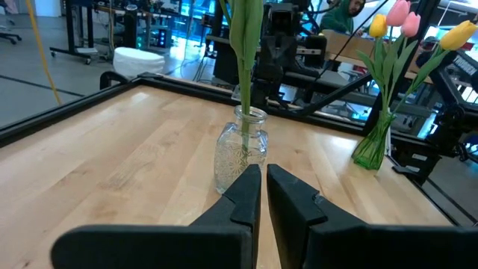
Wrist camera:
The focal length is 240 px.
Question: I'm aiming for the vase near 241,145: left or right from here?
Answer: Left

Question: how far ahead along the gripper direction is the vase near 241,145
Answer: 7.8 inches

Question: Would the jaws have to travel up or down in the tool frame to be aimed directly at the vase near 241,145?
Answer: Down

